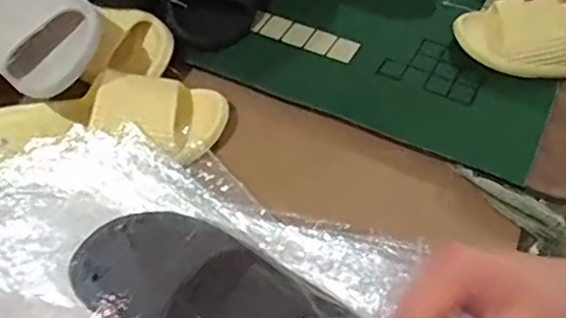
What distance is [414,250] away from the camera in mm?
561

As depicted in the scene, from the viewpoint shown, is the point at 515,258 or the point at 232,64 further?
the point at 232,64

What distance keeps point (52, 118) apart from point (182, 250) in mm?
278

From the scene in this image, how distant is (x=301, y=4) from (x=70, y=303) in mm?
454

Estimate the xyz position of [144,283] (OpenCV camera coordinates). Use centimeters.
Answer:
(-10.3, 9.4, 47.6)

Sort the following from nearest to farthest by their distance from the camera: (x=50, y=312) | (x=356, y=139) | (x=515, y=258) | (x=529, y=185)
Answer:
1. (x=515, y=258)
2. (x=50, y=312)
3. (x=529, y=185)
4. (x=356, y=139)

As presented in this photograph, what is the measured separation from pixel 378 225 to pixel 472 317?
1.050 ft

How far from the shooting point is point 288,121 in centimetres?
68.0

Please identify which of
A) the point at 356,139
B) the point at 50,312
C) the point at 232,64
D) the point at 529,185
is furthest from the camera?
the point at 232,64

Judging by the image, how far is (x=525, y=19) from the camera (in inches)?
26.88

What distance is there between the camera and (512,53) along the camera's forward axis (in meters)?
0.676

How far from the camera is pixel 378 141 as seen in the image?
65.6cm

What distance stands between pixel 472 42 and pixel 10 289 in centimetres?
53.9

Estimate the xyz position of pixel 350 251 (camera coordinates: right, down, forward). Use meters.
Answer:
(0.062, 0.084, 0.556)

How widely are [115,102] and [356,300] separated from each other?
0.313 meters

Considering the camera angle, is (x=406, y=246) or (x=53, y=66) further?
(x=53, y=66)

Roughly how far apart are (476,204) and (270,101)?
0.256 meters

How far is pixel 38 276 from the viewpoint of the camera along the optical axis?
1.777ft

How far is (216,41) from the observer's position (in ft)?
2.411

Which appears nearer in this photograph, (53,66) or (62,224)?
(62,224)

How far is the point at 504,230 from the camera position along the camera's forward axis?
576 millimetres

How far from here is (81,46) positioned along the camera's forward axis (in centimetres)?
62.7

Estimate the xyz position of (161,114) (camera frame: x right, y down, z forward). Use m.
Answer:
(-0.122, -0.046, 0.636)
